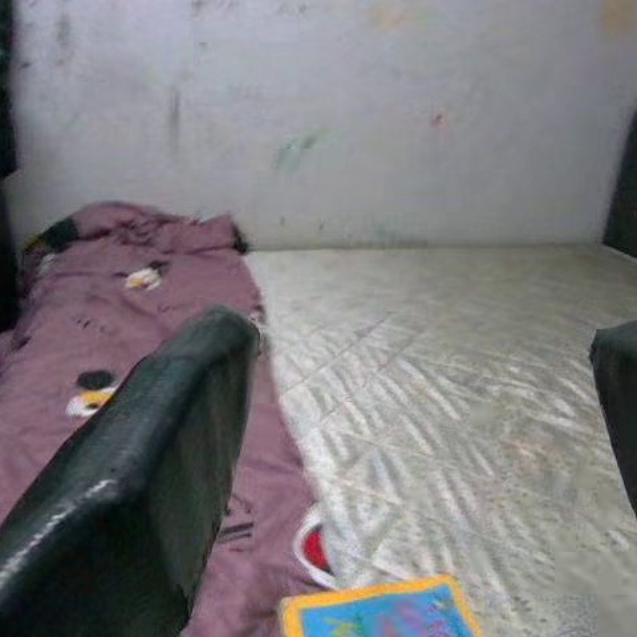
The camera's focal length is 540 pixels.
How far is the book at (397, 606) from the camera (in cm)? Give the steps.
Actual size ≈ 14.9 cm
Opposite edges: (280, 606), (466, 606)
Apparent size = 466 - 280 = 186 px
Distance = focal length × actual size / apparent size = 540 × 14.9 / 186 = 43.3 cm
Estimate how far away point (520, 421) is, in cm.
68.0
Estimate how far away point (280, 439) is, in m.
0.636
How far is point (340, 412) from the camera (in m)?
0.692
